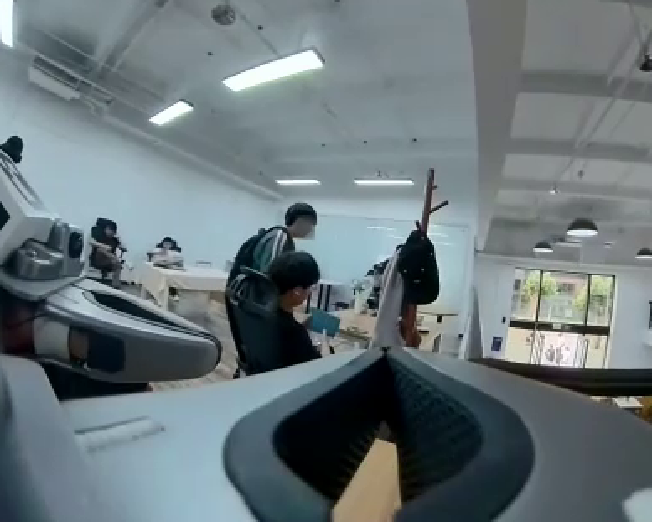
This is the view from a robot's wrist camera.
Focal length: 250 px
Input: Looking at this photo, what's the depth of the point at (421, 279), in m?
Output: 0.888
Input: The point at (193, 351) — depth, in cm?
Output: 13.9
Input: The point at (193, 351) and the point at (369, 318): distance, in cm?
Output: 233.9
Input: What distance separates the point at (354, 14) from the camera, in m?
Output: 1.798
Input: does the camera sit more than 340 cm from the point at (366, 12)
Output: No
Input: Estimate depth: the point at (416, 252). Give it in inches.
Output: 34.6
